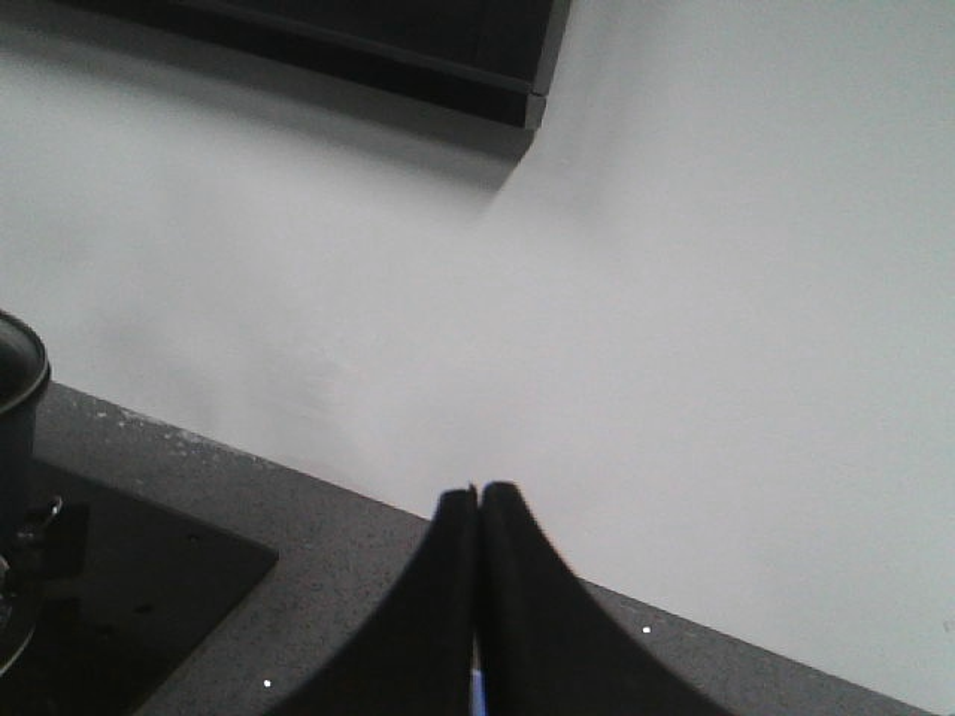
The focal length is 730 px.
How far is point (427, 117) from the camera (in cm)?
47.2
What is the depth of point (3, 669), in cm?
34.4
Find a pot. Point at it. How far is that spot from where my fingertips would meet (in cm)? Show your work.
Where the fingertips would meet: pixel (487, 540), depth ≈ 11.7 cm
Pot: pixel (24, 366), depth ≈ 34.2 cm
Ahead = object depth − fingertip depth = 34.2 − 11.7 = 22.5 cm
Right of the fingertips ≈ -21.4 cm
Down from the fingertips ≈ -2.1 cm
Distance = √(ahead² + right² + down²) = √(22.5² + (-21.4)² + (-2.1)²) = 31.1 cm
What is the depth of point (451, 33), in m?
0.411
